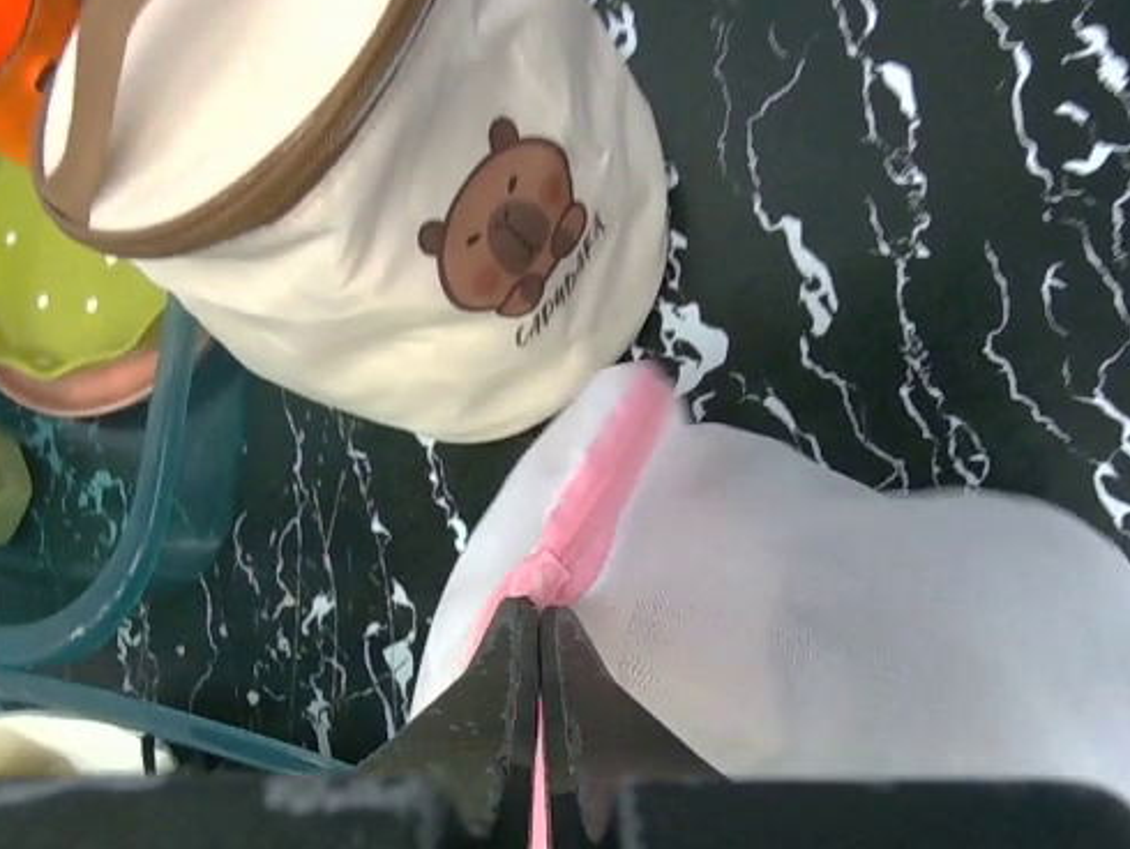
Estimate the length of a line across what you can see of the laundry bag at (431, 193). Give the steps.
Actual size ≈ 22.3 cm
Endpoints: (40, 193), (665, 193)
Size in pixels = 665 − 40 = 625 px
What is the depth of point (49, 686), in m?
0.369
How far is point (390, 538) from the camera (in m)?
0.414
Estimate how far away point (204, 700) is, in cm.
43.7
